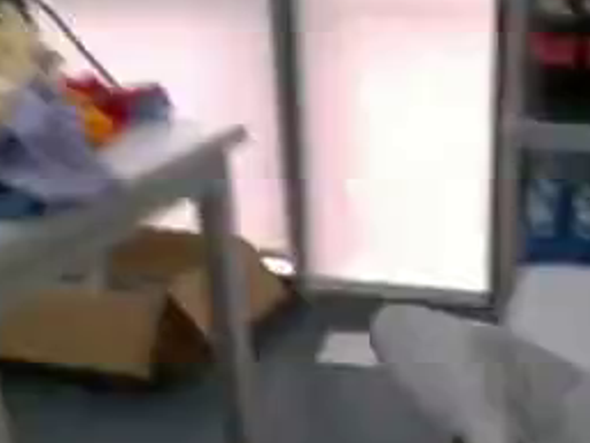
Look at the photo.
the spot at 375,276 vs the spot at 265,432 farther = spot at 375,276
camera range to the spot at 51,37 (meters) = 2.33
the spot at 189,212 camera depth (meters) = 2.40
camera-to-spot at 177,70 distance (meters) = 2.24
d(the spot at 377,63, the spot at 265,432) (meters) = 0.98
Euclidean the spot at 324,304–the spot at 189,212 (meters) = 0.50
